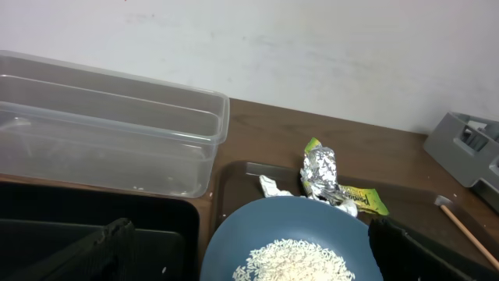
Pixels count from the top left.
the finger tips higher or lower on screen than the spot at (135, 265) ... higher
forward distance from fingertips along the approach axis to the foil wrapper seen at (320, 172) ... 24 centimeters
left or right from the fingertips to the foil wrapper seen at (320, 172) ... right
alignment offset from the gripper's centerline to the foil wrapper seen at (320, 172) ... 10 centimeters right, then 13 centimeters down
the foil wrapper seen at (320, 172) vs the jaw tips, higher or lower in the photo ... higher
